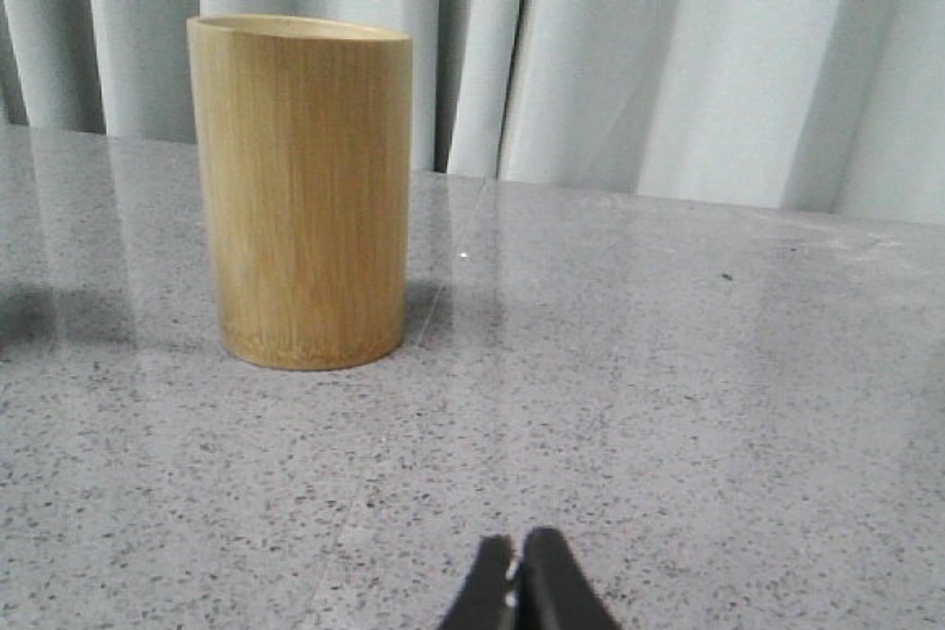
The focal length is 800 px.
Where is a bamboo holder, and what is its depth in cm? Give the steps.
Position in the image: (300, 99)
Edge pixels: (205, 192), (406, 192)
Size in pixels = 406 - 205 = 201 px
Physical size ≈ 7.7 cm
Depth = focal length * physical size / size in pixels = 800 * 7.7 / 201 = 30.6 cm
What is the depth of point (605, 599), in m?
0.228
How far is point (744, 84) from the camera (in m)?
0.637
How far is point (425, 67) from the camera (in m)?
0.634
